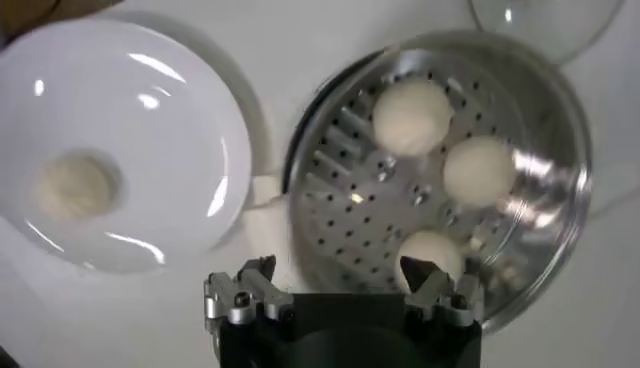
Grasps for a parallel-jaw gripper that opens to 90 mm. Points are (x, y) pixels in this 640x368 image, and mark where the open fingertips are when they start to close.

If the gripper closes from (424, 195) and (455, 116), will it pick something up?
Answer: No

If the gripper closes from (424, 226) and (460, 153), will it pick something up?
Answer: No

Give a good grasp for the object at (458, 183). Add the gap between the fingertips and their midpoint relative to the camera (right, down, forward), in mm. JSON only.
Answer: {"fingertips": [[458, 210], [493, 131]], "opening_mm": 90, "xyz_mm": [162, -15, 348]}

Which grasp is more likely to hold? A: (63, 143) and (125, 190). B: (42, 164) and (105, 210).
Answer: B

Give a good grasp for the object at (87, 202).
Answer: [[65, 155], [77, 222]]

